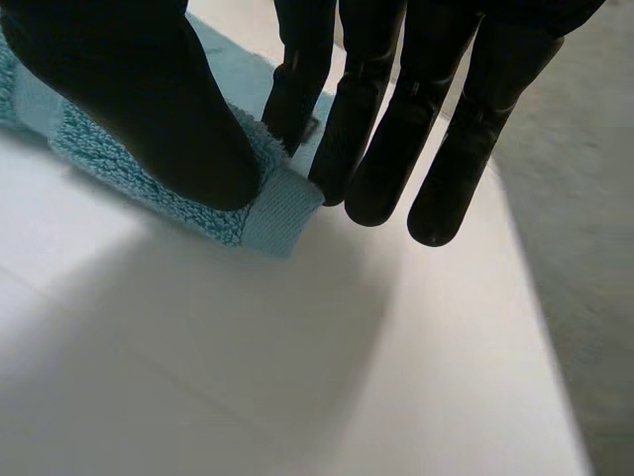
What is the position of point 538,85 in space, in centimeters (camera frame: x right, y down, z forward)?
(29.6, -19.6, 50.9)

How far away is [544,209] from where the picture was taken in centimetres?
58.5

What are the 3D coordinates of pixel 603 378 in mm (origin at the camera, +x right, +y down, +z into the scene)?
(528, 261, 703)

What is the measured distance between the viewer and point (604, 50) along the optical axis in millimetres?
471

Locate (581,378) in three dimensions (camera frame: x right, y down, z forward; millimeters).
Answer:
(497, 267, 718)

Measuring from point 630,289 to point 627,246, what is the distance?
79 millimetres

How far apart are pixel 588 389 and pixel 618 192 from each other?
40.3 cm

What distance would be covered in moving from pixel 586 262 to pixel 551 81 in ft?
0.946

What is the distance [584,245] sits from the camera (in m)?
0.593

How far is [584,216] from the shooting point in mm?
573

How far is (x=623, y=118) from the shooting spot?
1.638ft

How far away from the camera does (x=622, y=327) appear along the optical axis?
2.106ft

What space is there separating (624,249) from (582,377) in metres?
0.280

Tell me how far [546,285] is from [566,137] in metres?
0.250

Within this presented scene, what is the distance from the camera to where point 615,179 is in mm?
537

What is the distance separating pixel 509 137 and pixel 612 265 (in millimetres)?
264

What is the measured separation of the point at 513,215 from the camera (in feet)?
1.982

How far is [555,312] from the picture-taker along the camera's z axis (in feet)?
2.186
